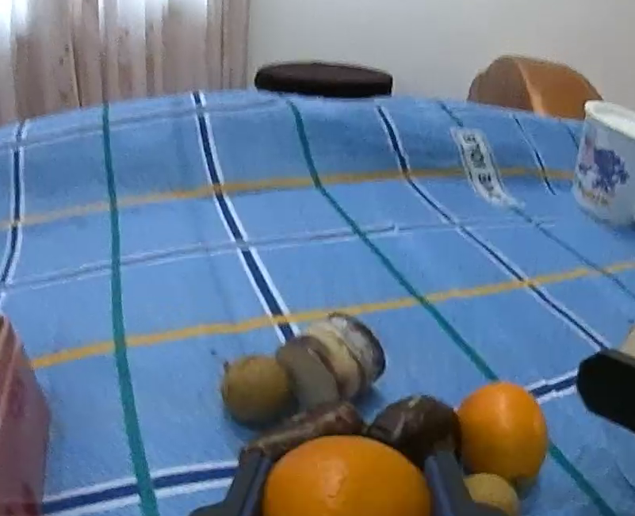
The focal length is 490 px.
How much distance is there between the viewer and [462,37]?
2.200 m

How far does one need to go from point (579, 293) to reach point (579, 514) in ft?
0.535

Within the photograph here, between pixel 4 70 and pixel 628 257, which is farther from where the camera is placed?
pixel 4 70

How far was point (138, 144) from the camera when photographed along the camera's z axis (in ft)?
1.161

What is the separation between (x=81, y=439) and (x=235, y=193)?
22.6 centimetres

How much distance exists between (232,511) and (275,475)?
1.4 centimetres

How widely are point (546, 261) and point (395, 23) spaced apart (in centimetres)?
229.2

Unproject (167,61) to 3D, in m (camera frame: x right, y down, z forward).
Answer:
(-0.616, -0.830, 1.828)

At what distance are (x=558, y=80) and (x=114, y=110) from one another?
4.454 ft

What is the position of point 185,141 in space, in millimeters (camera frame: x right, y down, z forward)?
(-102, -93, 363)

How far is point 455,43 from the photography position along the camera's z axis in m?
2.221

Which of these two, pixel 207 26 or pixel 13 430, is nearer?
pixel 13 430

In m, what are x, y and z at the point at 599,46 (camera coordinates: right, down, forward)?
(1.400, -1.164, 2.028)

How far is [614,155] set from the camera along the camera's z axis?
1.190ft

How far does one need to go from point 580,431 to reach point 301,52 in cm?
250.7

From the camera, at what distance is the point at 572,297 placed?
0.873 feet

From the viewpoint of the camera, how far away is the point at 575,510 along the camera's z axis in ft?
0.468

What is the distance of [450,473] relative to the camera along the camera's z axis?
0.313ft

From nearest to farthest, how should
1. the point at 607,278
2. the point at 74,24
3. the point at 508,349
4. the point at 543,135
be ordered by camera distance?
1. the point at 508,349
2. the point at 607,278
3. the point at 543,135
4. the point at 74,24

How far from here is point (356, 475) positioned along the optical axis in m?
0.092

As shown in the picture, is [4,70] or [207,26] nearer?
[4,70]

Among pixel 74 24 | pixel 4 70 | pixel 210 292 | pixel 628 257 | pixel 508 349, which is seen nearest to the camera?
pixel 508 349

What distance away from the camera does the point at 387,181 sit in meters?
0.390
